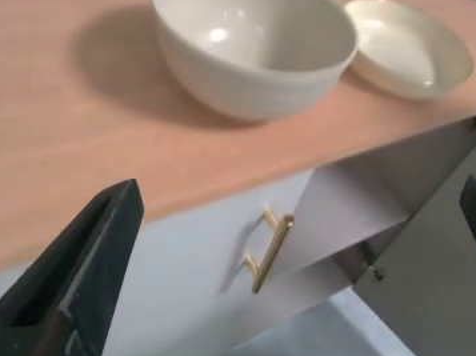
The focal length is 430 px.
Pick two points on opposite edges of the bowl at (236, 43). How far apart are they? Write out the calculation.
True span ≈ 13.9 cm
Endpoints: (159, 43), (355, 43)
Span in the image = 355 − 159 = 196 px
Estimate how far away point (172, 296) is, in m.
0.459
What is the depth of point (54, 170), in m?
0.248
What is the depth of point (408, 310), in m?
0.936
